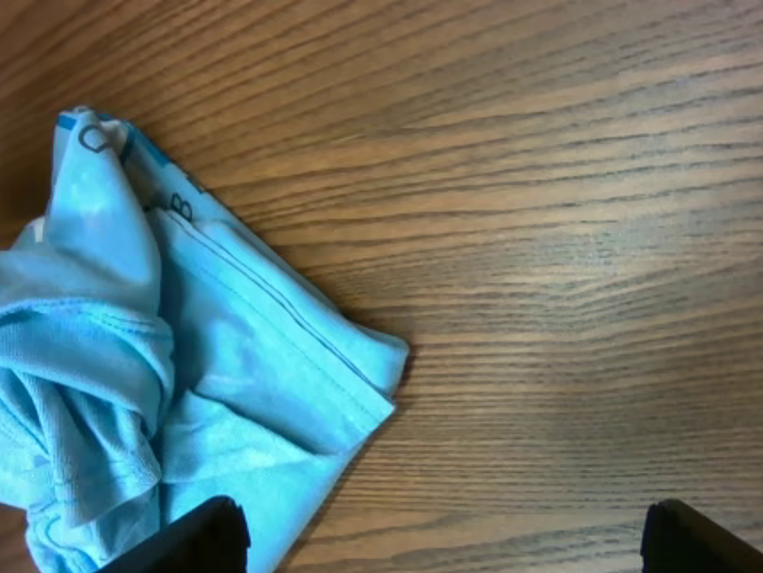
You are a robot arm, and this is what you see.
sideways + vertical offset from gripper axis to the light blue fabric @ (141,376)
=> Left: 123 mm; down: 47 mm.
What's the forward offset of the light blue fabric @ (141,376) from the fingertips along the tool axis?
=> About 129 mm.
